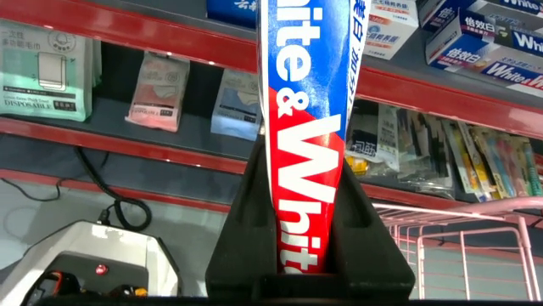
<question>is the spot at pixel 379,74 more distant from the lens than the spot at pixel 23,185</question>
<answer>No</answer>
<question>I want to know how far the spot at pixel 198,232 is from the camera. (in centimetres) Round it.</question>
<answer>112cm.</answer>
<question>How far is the spot at pixel 195,179 from where the picture was taken? (in centimetres) Round it.</question>
<answer>The depth is 106cm.</answer>
<question>ok so the spot at pixel 78,159 and the spot at pixel 462,149, which one is further away from the camera in this shot</question>
<answer>I think the spot at pixel 78,159.</answer>
<question>Find the distance between the spot at pixel 510,138 and the camera. (in centimetres) Round it.</question>
<answer>Close to 88cm.</answer>
